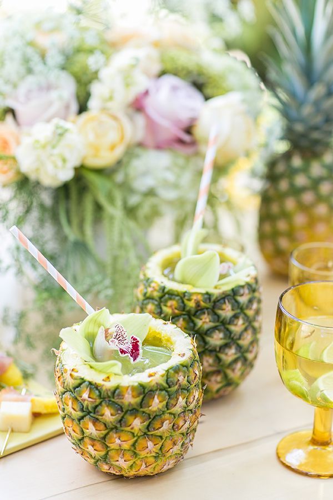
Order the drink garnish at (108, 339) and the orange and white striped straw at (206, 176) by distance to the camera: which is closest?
That would be the drink garnish.

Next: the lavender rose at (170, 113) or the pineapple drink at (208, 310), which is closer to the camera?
The pineapple drink, I think.

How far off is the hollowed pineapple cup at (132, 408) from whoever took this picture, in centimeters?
Approximately 75.9 cm.

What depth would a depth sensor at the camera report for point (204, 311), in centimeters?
It's roughly 85.3 cm from the lens.

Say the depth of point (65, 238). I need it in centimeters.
Looks like 108.4 cm.

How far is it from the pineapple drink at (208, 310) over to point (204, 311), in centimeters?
Somewhere around 0.4 cm.

